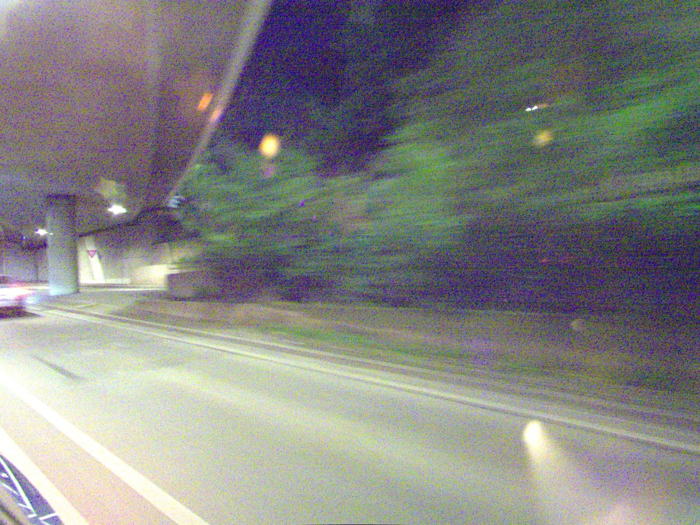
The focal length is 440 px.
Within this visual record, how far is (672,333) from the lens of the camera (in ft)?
15.0

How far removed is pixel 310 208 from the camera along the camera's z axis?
828 centimetres

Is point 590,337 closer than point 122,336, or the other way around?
point 590,337

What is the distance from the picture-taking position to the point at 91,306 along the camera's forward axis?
1676 centimetres

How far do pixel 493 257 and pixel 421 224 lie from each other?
1359 millimetres

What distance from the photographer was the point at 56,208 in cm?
2270

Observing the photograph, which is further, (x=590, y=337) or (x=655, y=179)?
(x=590, y=337)

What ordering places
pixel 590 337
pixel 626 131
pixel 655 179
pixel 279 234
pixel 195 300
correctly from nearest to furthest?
pixel 626 131
pixel 655 179
pixel 590 337
pixel 279 234
pixel 195 300

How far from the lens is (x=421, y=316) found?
22.4 feet

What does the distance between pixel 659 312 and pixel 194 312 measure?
10.4 metres

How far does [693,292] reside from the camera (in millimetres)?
5026

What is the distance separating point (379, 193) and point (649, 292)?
4.10 meters

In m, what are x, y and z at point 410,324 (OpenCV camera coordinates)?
(0.97, 0.96, 6.99)

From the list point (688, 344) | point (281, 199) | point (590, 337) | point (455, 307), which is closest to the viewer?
point (688, 344)

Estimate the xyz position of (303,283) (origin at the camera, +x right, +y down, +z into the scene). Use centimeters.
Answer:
(-122, 55, 1153)

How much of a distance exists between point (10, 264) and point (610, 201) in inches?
2879

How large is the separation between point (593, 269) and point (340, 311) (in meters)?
4.20

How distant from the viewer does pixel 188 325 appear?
36.2ft

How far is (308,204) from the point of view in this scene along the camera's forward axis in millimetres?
8554

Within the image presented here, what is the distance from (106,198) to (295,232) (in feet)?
64.1

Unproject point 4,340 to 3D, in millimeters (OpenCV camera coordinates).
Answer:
(-7837, 1717, 10083)

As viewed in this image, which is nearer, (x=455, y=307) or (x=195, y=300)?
(x=455, y=307)

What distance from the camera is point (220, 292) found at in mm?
14214
